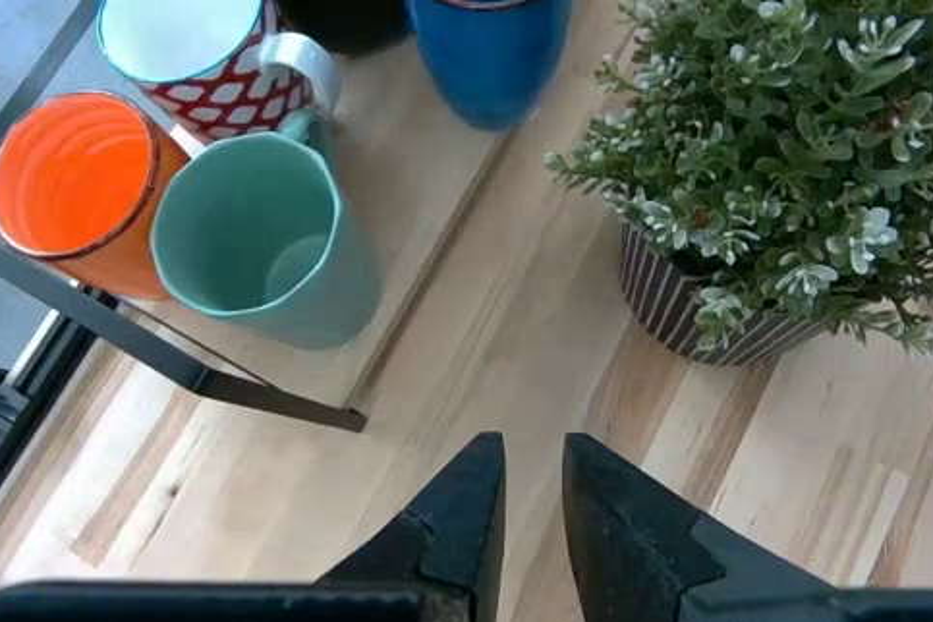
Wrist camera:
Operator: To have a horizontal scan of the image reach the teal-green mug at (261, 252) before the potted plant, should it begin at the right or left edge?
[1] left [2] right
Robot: 1
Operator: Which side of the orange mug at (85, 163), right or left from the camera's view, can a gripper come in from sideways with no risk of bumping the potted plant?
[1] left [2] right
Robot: 1
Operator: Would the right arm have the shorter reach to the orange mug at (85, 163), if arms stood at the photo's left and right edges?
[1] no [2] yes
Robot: 1
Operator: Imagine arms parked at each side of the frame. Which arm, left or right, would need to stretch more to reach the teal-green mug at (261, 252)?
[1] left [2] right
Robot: 2
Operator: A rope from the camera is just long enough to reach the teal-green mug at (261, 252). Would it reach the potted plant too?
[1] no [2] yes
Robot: 2
